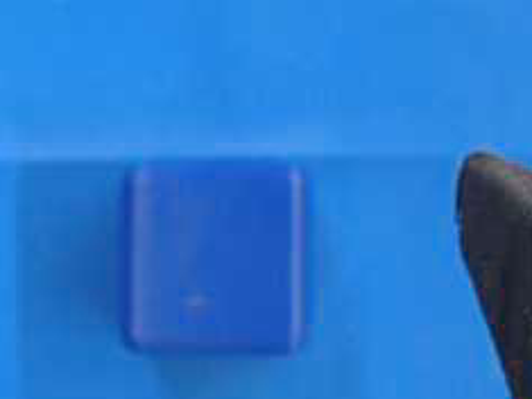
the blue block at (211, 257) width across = 4.1 centimeters
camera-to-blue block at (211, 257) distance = 30.9 centimeters
